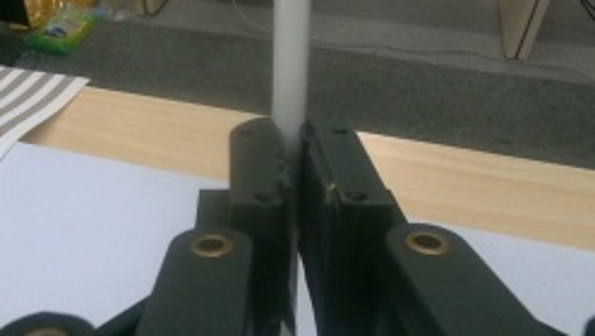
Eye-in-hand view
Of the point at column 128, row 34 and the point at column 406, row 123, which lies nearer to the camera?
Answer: point at column 406, row 123
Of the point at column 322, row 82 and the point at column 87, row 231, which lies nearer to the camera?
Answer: point at column 87, row 231
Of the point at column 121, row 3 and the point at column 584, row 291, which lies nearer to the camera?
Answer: point at column 584, row 291
